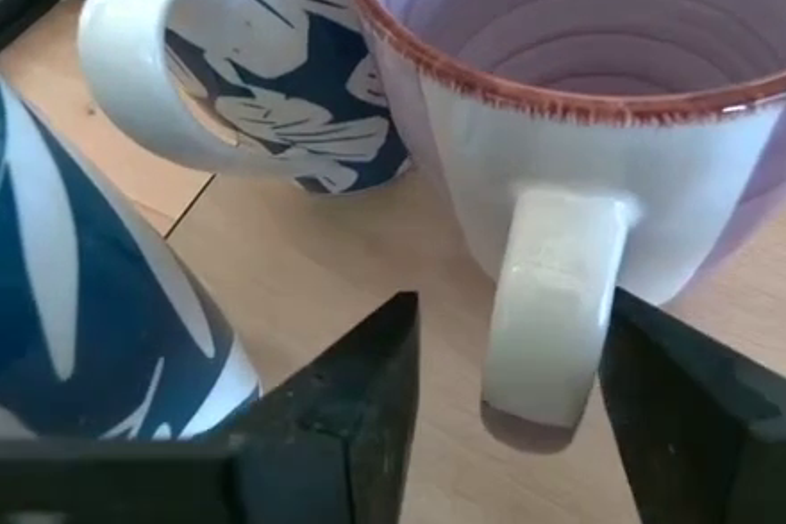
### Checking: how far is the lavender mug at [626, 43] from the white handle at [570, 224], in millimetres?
78 mm

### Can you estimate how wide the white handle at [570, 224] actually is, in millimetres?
15 mm

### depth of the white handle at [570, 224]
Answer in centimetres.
8.1 cm

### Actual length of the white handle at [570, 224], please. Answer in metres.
0.038 m

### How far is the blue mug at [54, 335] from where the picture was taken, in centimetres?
8.0 cm

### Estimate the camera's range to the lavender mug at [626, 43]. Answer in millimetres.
140 mm

